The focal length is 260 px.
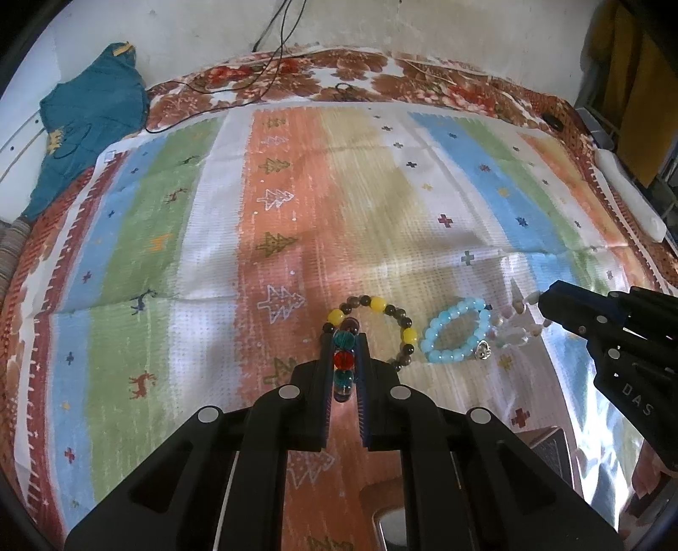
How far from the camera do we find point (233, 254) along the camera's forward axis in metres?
0.24

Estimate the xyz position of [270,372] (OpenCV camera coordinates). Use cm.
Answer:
(-5.7, 7.2, 18.8)

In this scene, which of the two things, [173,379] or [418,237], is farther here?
[418,237]

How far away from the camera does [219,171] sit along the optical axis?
1.000 ft

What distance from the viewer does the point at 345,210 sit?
0.28 meters

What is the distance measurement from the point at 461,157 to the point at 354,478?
45.6 centimetres

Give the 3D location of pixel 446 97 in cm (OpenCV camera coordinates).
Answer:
(27.5, -48.4, 52.9)

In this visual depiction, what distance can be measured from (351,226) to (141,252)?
0.24 meters

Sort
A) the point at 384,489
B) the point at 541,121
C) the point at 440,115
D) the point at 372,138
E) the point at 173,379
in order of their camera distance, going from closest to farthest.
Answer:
the point at 384,489, the point at 173,379, the point at 372,138, the point at 440,115, the point at 541,121

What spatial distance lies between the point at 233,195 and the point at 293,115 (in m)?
0.23

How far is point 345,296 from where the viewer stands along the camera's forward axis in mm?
228

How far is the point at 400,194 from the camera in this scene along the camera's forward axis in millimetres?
298

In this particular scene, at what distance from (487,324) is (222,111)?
586mm

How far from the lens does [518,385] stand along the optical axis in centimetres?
18.5

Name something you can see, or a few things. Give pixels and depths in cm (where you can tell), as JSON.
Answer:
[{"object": "light blue bead bracelet", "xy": [456, 336]}, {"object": "teal garment", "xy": [80, 126]}, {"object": "multicoloured bead bracelet", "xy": [343, 360]}, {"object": "striped cloth", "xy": [381, 203], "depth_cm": 28.8}]

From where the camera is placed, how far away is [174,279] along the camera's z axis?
0.22 metres

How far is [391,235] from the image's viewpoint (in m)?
0.26

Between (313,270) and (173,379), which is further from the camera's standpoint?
(313,270)
